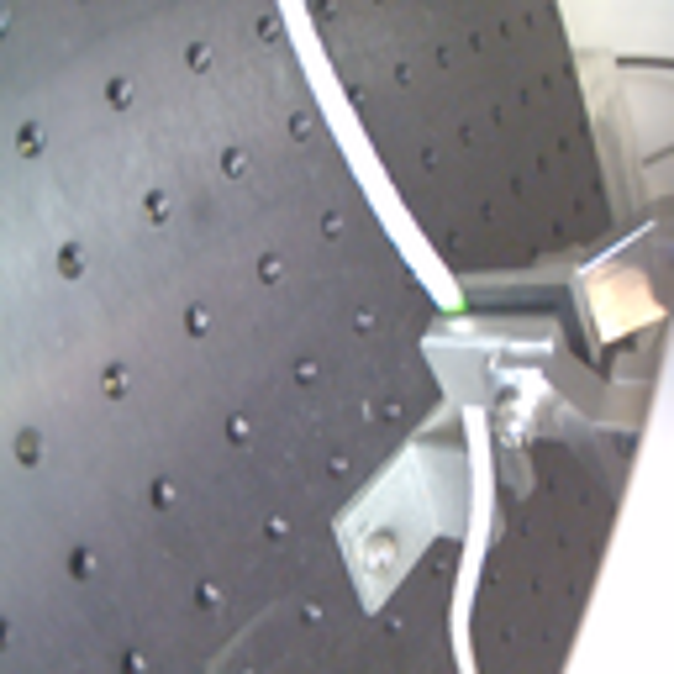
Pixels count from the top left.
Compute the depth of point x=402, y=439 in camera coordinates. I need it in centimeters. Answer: Maybe 18.4 centimeters.
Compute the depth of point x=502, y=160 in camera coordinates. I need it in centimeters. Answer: Maybe 22.1 centimeters.
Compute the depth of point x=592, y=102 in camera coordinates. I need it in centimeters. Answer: Maybe 50.6 centimeters.
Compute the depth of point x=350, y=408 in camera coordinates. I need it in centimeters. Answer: Maybe 17.2 centimeters.
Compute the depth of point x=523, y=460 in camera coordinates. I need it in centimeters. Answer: Maybe 17.9 centimeters.
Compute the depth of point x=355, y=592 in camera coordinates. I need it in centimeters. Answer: Maybe 17.1 centimeters.
